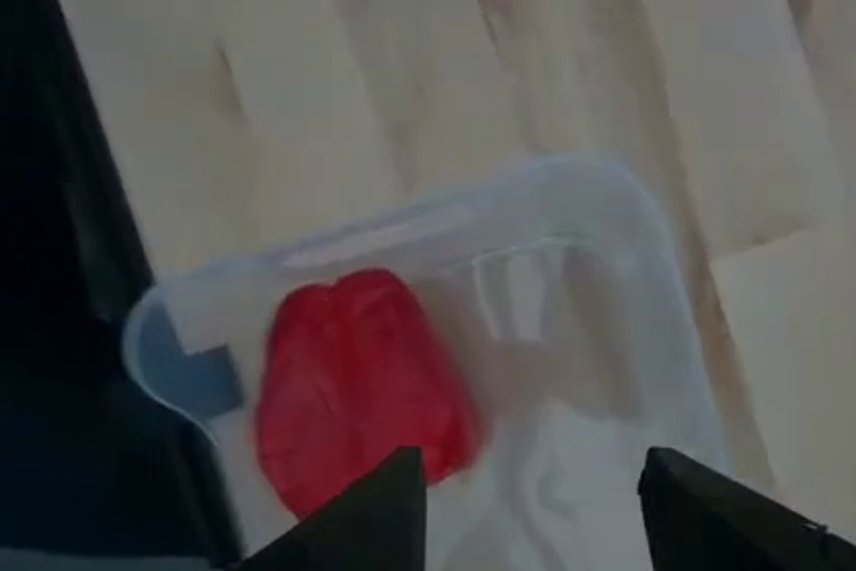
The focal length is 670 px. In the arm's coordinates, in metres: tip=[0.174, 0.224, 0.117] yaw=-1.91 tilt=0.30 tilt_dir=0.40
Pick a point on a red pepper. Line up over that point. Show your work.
Red pepper: pixel (364, 393)
Spot straight below the gripper: (582, 366)
Error right in the image ≈ -0.055 m
Error up in the image ≈ 0.000 m
Image right, in the arm's axes = (cos(yaw), sin(yaw)) = (cos(-1.91), sin(-1.91)) = (-0.333, -0.943)
Image up, in the arm's axes = (-sin(yaw), cos(yaw)) = (0.943, -0.333)
Move = error right * image right + error up * image up = -0.055 * (-0.333, -0.943) + 0.000 * (0.943, -0.333) = (0.018, 0.052) m
New position = tip + move = (0.174, 0.224) + (0.018, 0.052) = (0.192, 0.276) m
Length of the move = sqrt(0.018^2 + 0.052^2) = 0.055 m
Already lined up (within 0.02 m)? 0.055 >= 0.02, so no
